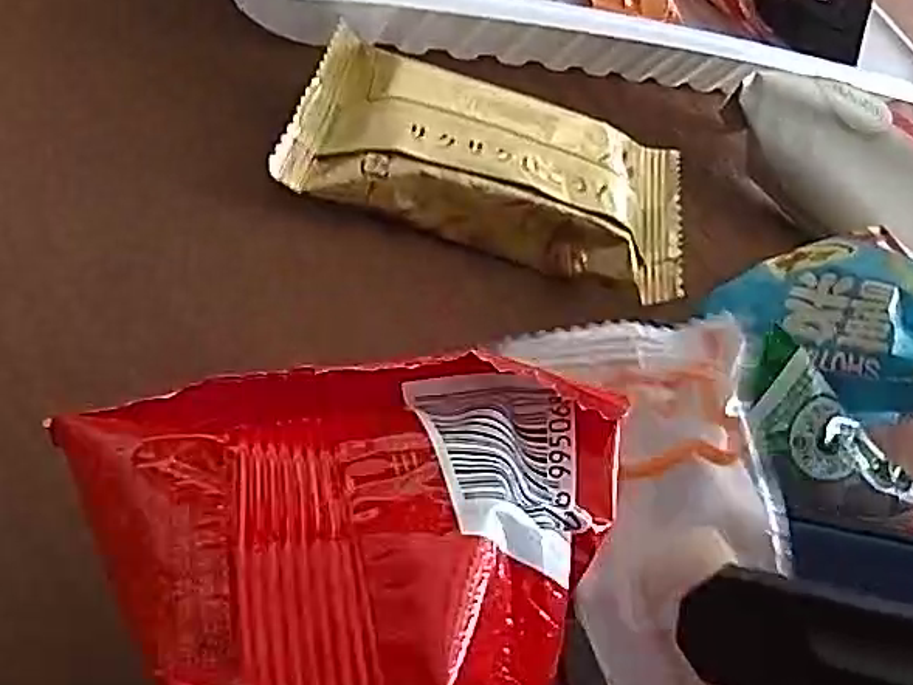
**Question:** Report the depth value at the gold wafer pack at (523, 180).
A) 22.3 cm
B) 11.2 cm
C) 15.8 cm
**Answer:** A

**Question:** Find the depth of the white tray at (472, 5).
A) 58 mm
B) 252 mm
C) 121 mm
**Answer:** B

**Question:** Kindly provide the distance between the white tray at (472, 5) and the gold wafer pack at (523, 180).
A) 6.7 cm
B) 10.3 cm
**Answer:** A

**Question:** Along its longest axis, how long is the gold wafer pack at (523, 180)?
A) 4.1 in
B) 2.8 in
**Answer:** A

